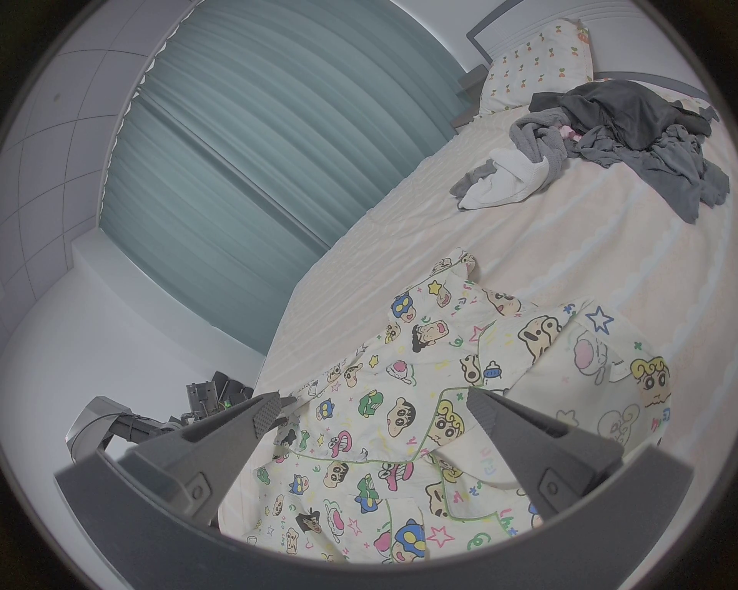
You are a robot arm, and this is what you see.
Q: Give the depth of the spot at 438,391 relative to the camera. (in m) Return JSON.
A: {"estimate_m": 0.210}
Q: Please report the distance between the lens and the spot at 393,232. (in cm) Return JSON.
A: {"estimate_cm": 62.8}
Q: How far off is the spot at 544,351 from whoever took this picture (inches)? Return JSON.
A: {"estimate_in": 5.5}
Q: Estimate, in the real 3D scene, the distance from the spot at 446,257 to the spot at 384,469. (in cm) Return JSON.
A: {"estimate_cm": 34.6}
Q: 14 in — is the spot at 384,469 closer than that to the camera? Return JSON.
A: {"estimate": true}
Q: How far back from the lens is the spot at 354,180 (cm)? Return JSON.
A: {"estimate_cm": 126.2}
